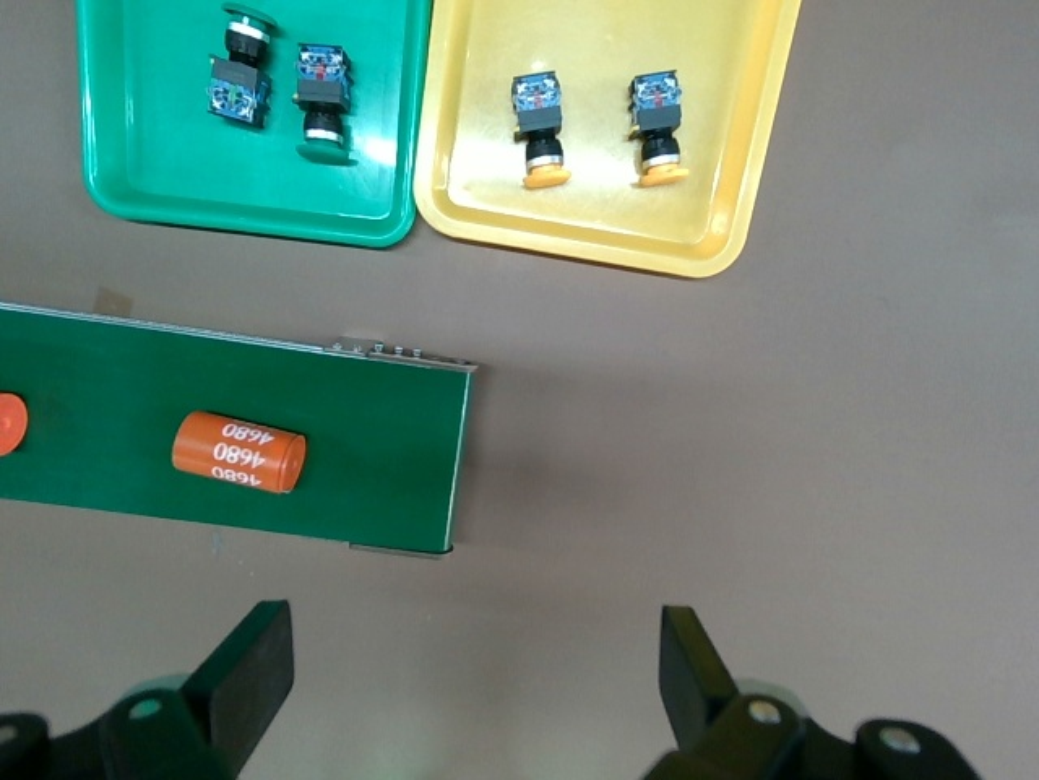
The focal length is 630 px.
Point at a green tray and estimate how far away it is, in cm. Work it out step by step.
Location: (164, 161)
Opposite edges: (83, 123), (416, 123)
Apparent span = 416 - 83 = 333 px
Real span: about 24.9 cm
Depth = focal length * real span / apparent span = 630 * 24.9 / 333 = 47.1 cm
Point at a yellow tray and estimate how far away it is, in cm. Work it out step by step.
Location: (684, 228)
Opposite edges: (425, 100), (766, 141)
Apparent span = sqrt((766 - 425)^2 + (141 - 100)^2) = 343 px
Real span: about 26.4 cm
Depth = focal length * real span / apparent span = 630 * 26.4 / 343 = 48.5 cm
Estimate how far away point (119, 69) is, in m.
0.48
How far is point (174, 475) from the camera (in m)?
0.48
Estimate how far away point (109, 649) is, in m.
0.59
